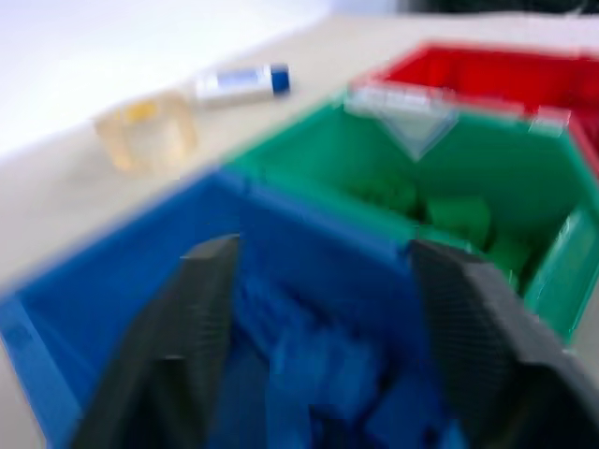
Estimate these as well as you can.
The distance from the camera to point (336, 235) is one hundred sixty-one millimetres.
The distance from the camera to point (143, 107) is four hundred forty-seven millimetres.
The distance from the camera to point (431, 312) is eighty-five millimetres.
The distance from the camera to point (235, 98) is five hundred twenty-two millimetres.
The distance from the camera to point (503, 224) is two hundred thirty-six millimetres.
